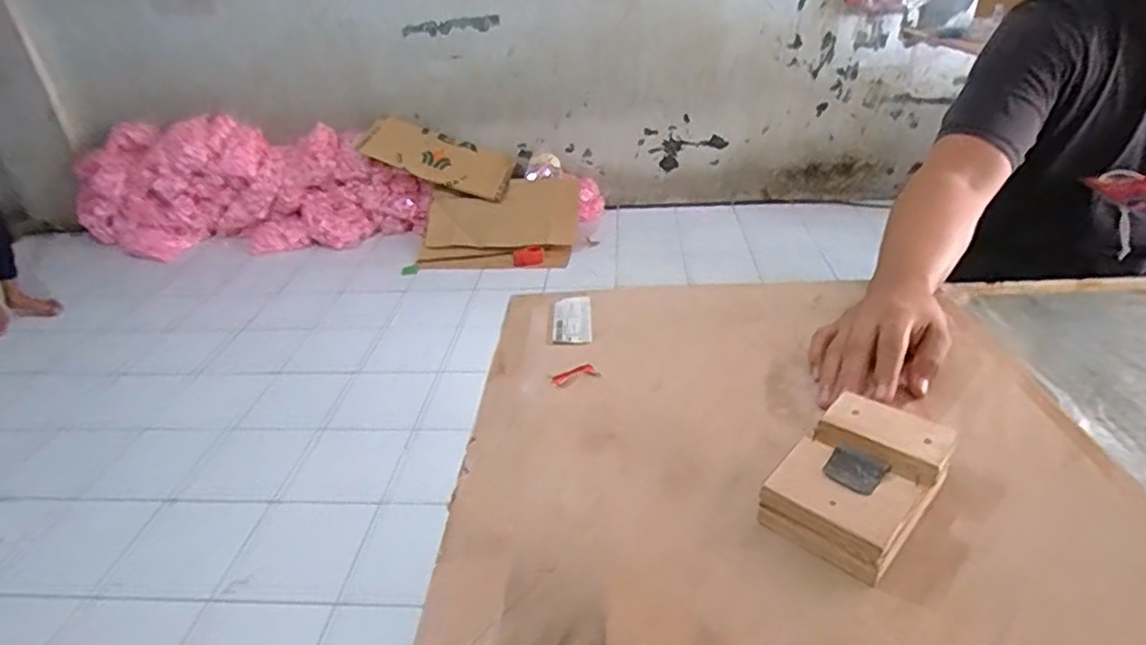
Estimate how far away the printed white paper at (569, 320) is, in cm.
66.9
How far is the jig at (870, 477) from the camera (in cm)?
41.6
